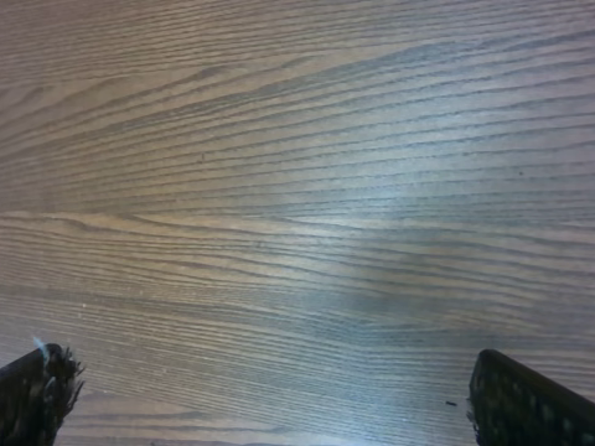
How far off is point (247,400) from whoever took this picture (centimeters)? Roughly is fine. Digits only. 32
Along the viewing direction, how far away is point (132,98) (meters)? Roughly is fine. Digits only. 0.34
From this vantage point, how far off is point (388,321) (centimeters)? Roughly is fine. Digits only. 29
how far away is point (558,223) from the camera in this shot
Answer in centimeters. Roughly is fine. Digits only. 26
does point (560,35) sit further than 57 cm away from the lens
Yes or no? no
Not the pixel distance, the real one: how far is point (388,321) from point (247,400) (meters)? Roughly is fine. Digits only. 0.13
